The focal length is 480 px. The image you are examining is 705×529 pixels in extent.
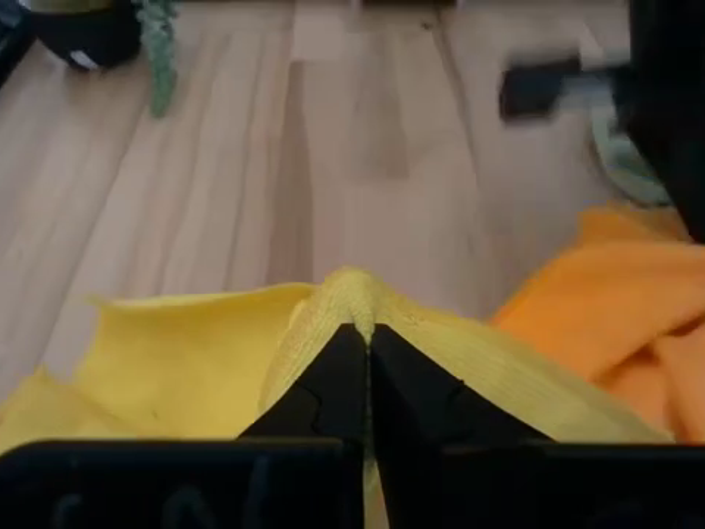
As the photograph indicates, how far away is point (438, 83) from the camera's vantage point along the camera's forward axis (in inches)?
15.98

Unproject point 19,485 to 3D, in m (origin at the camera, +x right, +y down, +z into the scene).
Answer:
(-0.025, 0.016, 0.033)

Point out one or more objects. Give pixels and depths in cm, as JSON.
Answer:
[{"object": "yellow towel", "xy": [353, 296], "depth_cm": 11.8}]

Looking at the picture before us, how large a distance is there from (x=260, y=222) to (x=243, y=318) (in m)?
0.083

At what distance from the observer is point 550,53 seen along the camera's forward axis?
43.7 centimetres

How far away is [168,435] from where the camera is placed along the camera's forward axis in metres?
0.214

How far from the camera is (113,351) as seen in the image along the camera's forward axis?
9.41 inches

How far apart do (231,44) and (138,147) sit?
0.157 m

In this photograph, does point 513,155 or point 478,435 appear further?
point 513,155

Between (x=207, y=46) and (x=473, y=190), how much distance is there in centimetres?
29.0

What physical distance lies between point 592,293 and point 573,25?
357mm

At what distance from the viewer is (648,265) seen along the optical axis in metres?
0.224

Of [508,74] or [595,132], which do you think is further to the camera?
[595,132]

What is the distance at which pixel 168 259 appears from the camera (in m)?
0.289

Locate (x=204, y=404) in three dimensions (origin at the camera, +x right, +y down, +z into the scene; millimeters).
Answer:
(-71, 68, 225)

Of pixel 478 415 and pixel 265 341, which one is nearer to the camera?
pixel 478 415

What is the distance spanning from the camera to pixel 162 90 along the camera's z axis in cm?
39.4

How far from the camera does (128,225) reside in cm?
30.6
